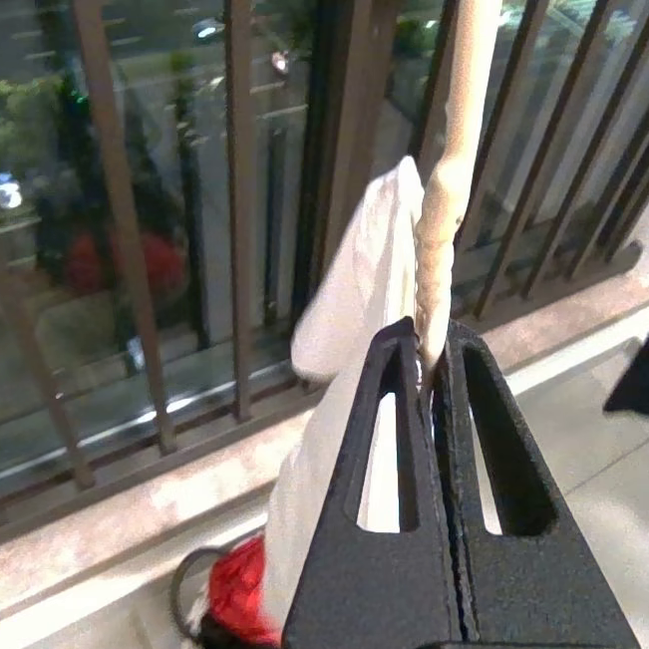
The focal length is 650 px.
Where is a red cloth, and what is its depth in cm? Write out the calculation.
Pixel: (236, 569)
Edges: (231, 551), (247, 641)
Apparent size = sqrt((247 - 231)^2 + (641 - 551)^2) = 91 px
Physical size ≈ 12.8 cm
Distance = focal length * physical size / apparent size = 650 * 12.8 / 91 = 91.4 cm
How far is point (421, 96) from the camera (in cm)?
82.5
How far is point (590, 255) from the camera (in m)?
1.432
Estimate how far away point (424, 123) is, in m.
0.841
